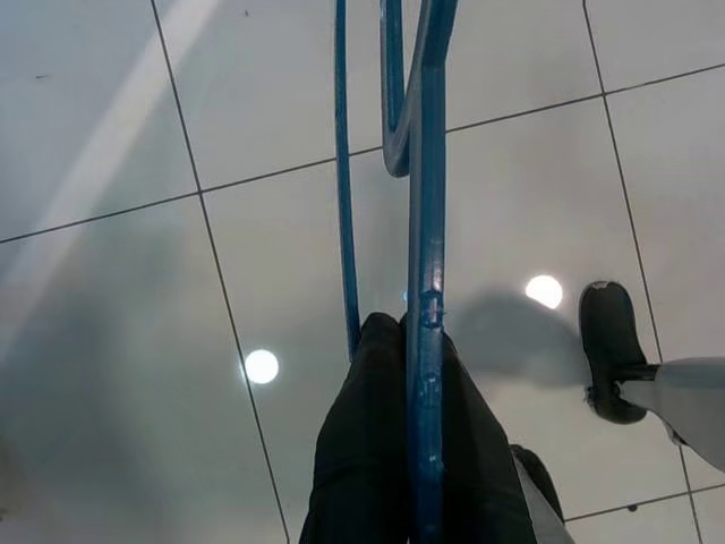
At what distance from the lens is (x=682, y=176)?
637mm

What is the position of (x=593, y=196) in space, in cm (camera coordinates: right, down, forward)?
(32.3, -10.6, 64.1)

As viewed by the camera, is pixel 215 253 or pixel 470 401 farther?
pixel 215 253

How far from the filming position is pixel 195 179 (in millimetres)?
668

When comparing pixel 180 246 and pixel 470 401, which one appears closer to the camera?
pixel 470 401

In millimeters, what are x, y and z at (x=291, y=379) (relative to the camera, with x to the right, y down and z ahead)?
(-107, 159, 671)

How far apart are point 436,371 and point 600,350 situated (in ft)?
2.112

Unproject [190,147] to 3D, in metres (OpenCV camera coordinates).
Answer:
(-0.254, -0.181, 0.667)

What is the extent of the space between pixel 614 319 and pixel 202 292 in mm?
583

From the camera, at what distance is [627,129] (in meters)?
0.637

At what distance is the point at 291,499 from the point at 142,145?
0.569 meters

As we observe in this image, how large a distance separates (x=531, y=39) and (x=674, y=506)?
0.699 m

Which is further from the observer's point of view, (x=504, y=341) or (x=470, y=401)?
(x=504, y=341)

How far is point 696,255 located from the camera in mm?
640

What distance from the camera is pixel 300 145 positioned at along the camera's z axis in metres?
0.659

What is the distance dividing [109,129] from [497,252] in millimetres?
597

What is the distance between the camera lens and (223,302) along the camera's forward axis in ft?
2.204

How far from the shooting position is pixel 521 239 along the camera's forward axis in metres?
0.645

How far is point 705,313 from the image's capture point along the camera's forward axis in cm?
64.2

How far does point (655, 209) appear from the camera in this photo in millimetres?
639

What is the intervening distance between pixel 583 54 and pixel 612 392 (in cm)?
46.9
